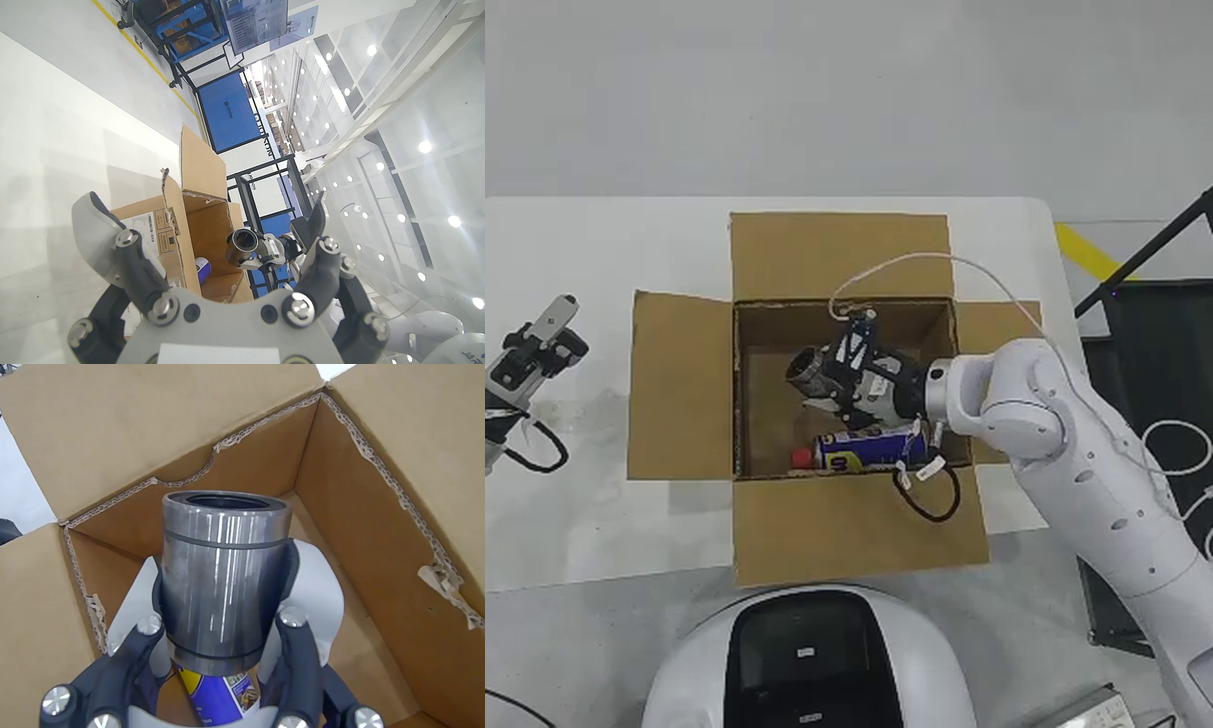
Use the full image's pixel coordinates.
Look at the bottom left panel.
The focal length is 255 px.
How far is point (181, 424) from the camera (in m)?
0.187
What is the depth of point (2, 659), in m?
0.175
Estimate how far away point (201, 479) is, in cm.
21.8
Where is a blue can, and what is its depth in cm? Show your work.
Position in the image: (212, 692)
Edge pixels: (190, 700), (249, 676)
Apparent size = √((249 − 190)² + (700 − 676)²) = 64 px
Actual size ≈ 6.0 cm
Distance = focal length × actual size / apparent size = 255 × 6.0 / 64 = 23.9 cm
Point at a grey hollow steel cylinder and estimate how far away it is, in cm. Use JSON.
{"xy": [222, 566], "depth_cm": 8.4}
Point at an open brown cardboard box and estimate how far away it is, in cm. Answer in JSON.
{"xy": [134, 380], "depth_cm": 19.5}
